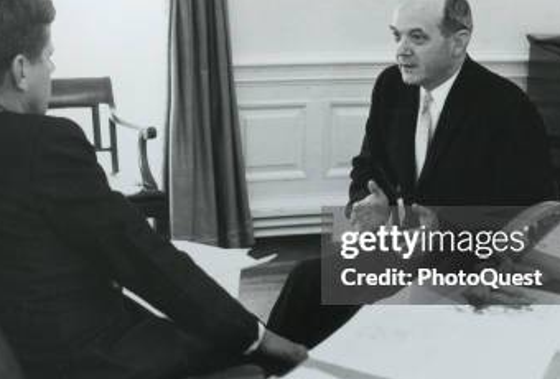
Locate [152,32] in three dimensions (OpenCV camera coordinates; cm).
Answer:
(-58, -71, 410)

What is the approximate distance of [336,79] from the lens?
13.7ft

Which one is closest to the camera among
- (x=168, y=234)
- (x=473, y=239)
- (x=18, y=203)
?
(x=18, y=203)

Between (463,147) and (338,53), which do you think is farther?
(338,53)

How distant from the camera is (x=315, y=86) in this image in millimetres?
4175

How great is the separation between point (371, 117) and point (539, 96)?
179 cm

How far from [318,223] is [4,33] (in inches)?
116

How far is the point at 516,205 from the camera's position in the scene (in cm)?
232

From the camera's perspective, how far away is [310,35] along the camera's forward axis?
163 inches

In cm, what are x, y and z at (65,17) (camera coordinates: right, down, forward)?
(-94, -75, 393)

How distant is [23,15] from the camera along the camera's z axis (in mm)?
1468

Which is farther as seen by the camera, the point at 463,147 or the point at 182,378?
the point at 463,147

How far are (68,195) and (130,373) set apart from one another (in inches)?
12.1

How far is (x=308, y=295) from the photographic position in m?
1.98

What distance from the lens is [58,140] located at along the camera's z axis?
140 centimetres

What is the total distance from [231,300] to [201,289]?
0.22 ft

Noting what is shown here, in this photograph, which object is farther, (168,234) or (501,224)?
(168,234)

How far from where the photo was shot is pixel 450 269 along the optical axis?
2.10 meters

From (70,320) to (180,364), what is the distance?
0.68 ft

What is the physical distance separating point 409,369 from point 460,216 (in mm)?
1084

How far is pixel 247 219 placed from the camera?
13.4 feet

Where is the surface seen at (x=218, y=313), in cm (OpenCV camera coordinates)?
(-10, 20, 150)

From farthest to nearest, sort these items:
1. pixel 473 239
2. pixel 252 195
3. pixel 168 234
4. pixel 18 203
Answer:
pixel 252 195 → pixel 168 234 → pixel 473 239 → pixel 18 203
